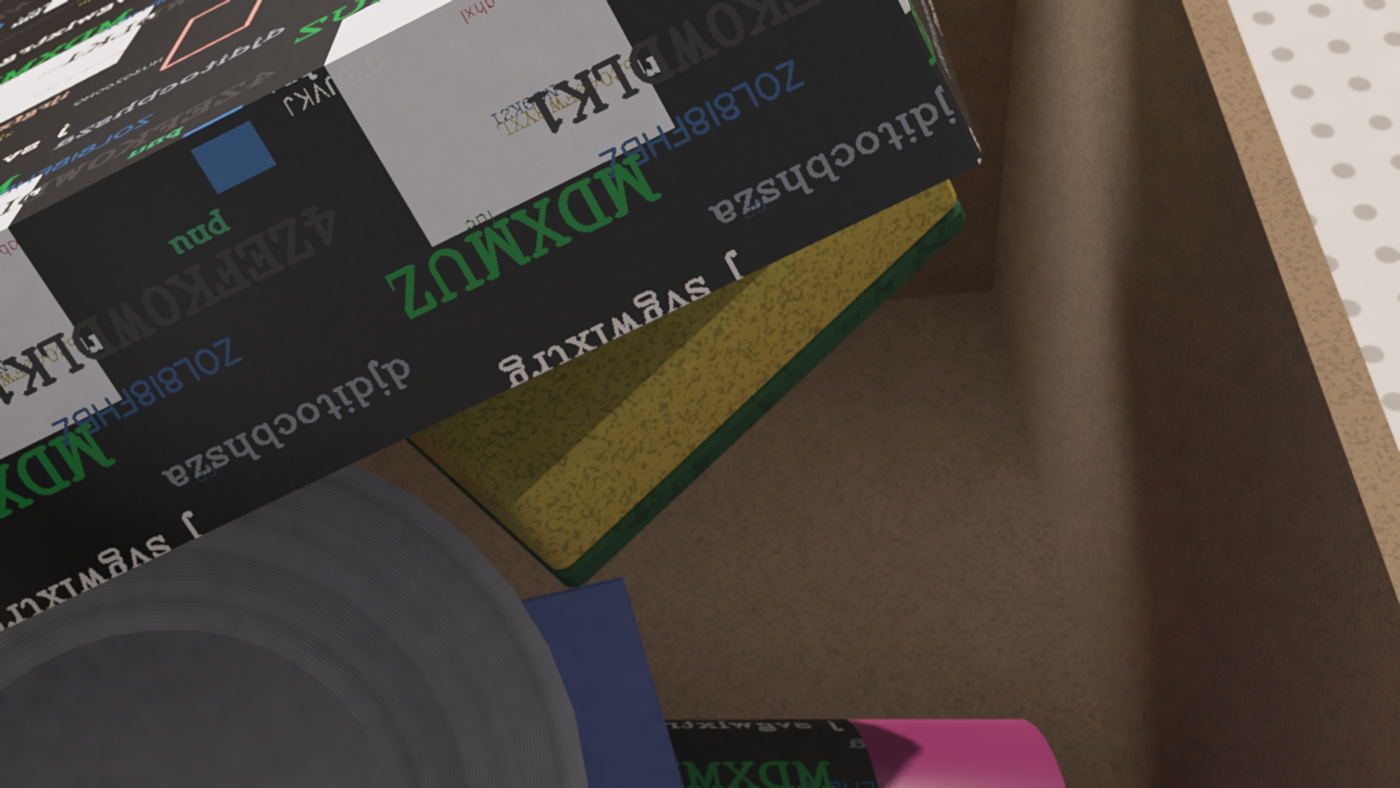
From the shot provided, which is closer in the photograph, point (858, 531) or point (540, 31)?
point (540, 31)

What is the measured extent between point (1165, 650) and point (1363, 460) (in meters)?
0.15

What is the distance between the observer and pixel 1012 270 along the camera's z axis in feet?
2.35

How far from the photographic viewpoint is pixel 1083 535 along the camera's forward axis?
64.8 cm

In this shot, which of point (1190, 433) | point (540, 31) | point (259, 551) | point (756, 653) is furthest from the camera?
point (756, 653)

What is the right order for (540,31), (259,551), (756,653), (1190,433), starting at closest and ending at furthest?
(540,31) < (259,551) < (1190,433) < (756,653)

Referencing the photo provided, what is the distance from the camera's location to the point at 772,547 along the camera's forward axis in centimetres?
68.9

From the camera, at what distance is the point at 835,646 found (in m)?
0.67

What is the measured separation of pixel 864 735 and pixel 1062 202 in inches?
6.42

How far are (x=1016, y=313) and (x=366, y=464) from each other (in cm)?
18.7

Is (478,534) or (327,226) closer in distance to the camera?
(327,226)

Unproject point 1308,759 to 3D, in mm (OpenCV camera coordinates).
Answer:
(109, 65, 458)

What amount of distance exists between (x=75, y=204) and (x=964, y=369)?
0.42m

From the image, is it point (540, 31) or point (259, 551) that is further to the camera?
point (259, 551)

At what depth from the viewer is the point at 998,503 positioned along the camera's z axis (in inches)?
27.46

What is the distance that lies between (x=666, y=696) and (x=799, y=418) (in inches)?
4.03

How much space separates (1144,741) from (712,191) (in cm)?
29.3

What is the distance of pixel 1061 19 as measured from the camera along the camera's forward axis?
2.028 ft

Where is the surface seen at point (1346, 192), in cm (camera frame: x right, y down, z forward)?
(44.1, -13.7, 174.2)

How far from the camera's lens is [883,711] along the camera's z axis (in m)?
0.65

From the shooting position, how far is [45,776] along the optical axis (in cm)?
44.6

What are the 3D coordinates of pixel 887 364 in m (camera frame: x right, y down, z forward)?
(0.054, -0.008, 0.734)

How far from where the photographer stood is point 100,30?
0.45 metres
